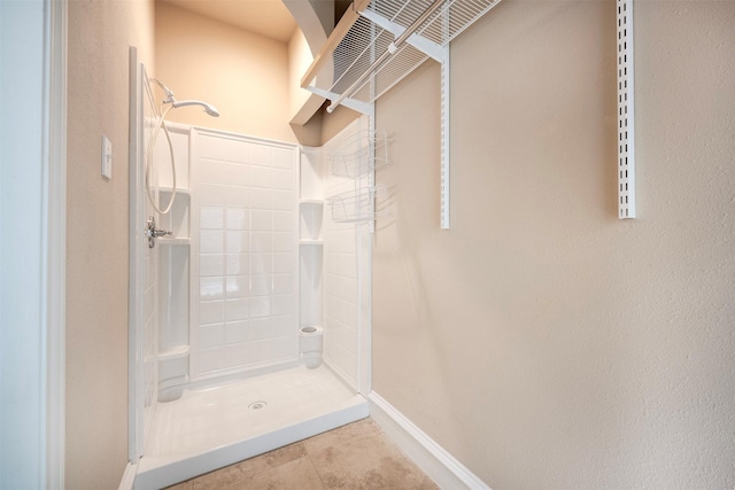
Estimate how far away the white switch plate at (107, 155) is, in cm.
96.9
